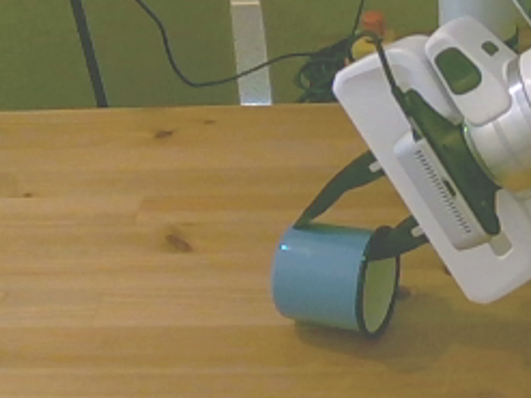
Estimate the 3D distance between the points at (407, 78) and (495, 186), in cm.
9.4
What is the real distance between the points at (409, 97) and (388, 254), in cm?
12.5
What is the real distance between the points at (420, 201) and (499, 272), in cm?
7.5
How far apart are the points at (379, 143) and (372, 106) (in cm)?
2.7
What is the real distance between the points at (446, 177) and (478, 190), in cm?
2.4
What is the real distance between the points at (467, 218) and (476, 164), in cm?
4.6
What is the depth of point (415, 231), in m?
0.62
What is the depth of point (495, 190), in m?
0.58
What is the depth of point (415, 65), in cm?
55.9
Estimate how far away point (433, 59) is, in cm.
54.7
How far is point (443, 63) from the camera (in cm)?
54.5
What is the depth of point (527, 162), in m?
0.54
